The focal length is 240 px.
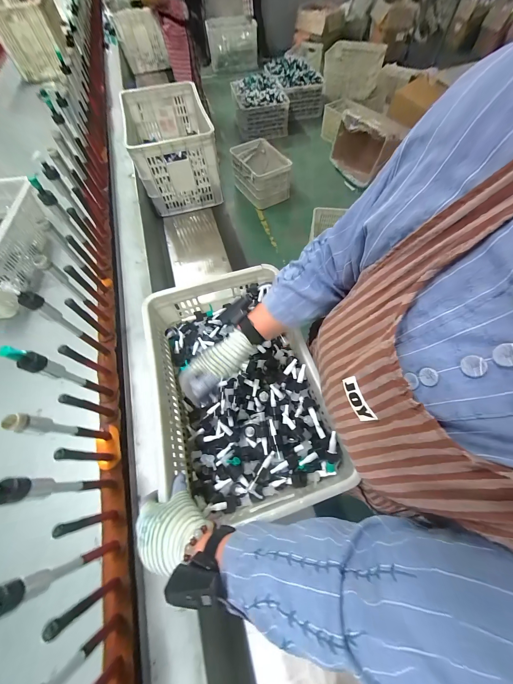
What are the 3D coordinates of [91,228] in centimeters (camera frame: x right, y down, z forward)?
(-49.3, -33.6, 74.3)

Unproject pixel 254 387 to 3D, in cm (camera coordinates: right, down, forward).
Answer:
(-0.4, 11.2, 56.3)

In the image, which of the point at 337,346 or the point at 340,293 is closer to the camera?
the point at 337,346

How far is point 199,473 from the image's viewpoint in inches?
20.69

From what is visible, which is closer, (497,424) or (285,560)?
(497,424)

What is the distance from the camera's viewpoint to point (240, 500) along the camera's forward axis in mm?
475

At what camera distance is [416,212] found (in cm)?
19.3

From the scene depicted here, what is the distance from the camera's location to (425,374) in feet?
0.614

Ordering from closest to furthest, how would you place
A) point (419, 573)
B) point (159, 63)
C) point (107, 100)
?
point (419, 573), point (107, 100), point (159, 63)

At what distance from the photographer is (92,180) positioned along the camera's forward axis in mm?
870

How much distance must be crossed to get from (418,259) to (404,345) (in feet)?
0.237

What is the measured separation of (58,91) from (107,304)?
0.694 meters

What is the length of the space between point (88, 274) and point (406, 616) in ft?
2.734

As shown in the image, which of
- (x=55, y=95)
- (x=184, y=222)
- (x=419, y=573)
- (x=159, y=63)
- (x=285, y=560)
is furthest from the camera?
(x=159, y=63)

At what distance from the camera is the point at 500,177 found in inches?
5.90

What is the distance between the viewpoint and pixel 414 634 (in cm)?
15.8

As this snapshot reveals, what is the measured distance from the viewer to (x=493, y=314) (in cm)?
15.0

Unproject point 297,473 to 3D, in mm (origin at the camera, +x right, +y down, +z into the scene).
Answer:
(88, 280, 485)

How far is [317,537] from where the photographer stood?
26.0 cm

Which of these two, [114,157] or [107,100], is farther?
[107,100]

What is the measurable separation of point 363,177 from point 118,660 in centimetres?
306.1

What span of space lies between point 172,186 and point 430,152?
1172 millimetres

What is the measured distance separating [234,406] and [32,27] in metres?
2.110
